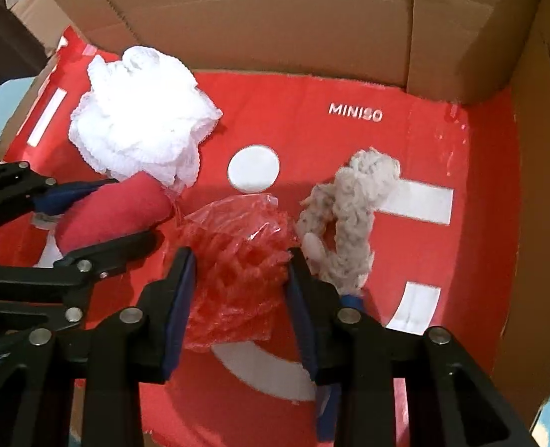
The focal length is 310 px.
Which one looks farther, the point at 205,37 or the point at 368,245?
the point at 205,37

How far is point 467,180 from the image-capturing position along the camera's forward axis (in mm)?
153

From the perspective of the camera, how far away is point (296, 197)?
0.574ft

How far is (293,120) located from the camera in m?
0.190

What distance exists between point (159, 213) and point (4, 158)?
167 millimetres

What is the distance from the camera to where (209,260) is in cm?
11.0

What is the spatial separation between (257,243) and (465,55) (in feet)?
0.493

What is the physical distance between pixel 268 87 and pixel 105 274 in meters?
0.161

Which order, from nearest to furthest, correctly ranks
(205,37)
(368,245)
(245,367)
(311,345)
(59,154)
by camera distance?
(311,345), (368,245), (245,367), (205,37), (59,154)

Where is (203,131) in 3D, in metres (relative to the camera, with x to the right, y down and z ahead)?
(-0.043, -0.056, 0.178)

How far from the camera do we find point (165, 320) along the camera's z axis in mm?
76

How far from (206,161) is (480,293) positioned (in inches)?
7.09

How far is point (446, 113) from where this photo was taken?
166mm

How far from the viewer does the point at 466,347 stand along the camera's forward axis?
0.394ft

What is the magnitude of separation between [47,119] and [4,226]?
106mm

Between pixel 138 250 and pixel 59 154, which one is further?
pixel 59 154

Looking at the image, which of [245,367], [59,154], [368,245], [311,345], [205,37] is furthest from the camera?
[59,154]

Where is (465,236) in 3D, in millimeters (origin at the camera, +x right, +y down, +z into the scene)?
(103, 11, 144)

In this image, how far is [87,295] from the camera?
0.119m

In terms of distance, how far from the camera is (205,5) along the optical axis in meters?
0.156

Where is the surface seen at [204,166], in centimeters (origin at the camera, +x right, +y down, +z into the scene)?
(-4.6, -3.7, 19.3)

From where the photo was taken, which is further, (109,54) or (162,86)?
(109,54)

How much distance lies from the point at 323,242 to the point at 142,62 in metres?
0.141
